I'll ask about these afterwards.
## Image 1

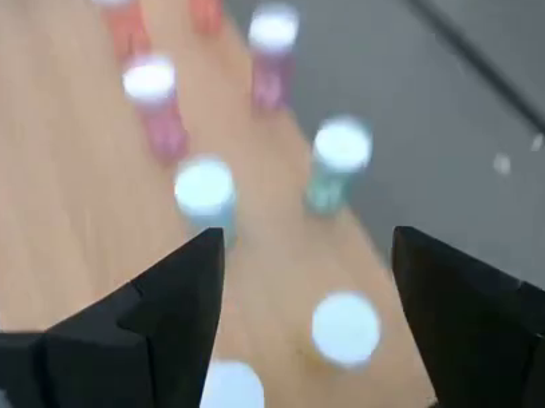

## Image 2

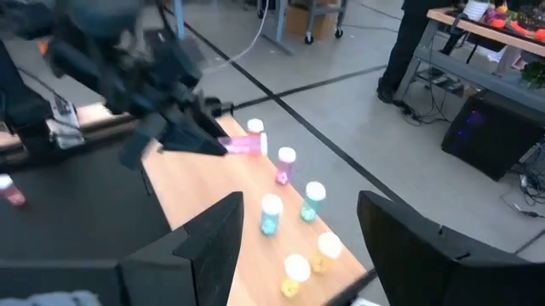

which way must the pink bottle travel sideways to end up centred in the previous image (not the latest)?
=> right
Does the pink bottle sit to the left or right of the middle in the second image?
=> left
